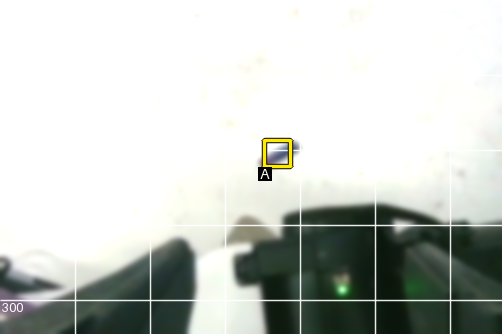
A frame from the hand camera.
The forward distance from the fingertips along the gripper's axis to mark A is 24.4 centimetres.
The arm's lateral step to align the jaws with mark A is 2.7 centimetres left.
